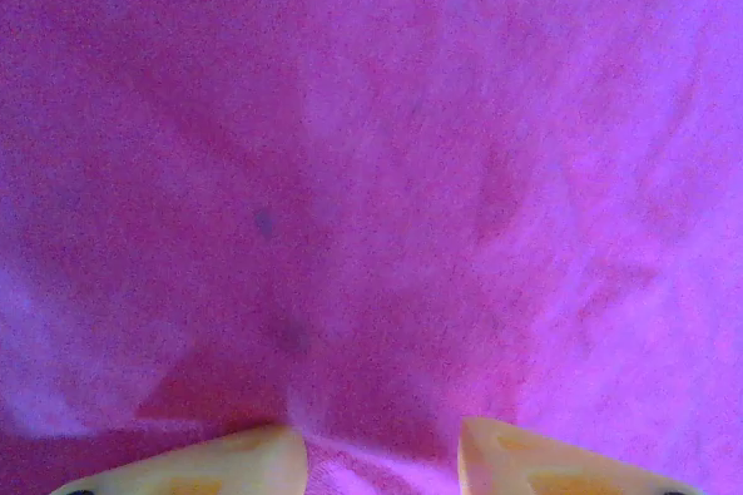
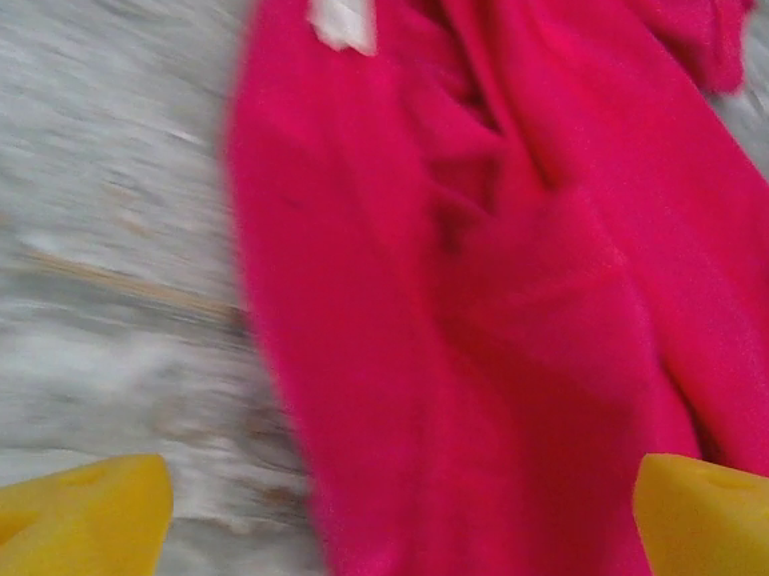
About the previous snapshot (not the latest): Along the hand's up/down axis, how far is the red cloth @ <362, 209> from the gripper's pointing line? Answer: up 4 cm
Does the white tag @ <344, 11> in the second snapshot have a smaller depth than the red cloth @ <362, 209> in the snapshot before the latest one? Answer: no
